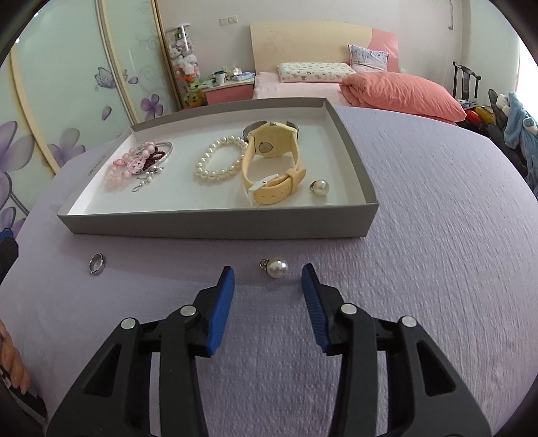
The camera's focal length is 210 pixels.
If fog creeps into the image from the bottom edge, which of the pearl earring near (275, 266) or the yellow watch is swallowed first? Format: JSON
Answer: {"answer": "the pearl earring"}
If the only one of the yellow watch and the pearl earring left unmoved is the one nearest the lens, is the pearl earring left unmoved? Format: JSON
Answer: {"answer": "yes"}
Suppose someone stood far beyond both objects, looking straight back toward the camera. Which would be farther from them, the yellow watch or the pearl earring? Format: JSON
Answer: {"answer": "the pearl earring"}
